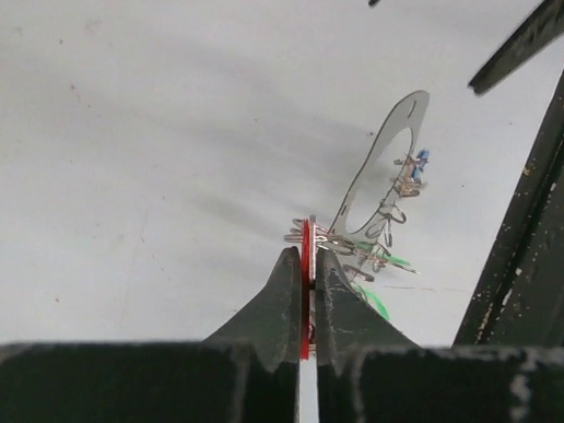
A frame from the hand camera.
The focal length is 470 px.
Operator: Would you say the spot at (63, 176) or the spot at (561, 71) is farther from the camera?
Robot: the spot at (63, 176)
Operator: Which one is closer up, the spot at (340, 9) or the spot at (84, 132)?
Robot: the spot at (340, 9)
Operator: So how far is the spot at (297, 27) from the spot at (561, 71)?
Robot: 22.9 cm
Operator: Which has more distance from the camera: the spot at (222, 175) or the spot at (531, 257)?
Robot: the spot at (222, 175)
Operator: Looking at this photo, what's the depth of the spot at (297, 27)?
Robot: 42.0 cm
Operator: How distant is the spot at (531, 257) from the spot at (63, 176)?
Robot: 45.1 cm
